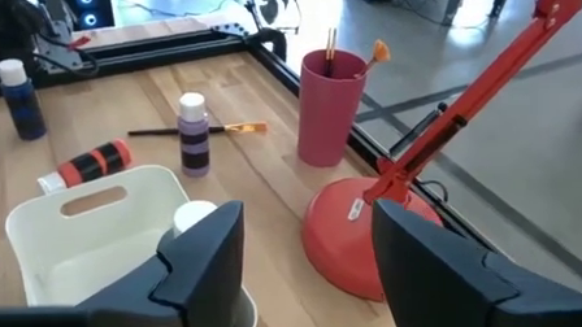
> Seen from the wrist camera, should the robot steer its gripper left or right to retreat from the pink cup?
left
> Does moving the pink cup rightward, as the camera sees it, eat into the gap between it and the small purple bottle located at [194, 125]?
no
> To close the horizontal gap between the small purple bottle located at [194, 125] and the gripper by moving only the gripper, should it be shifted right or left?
left
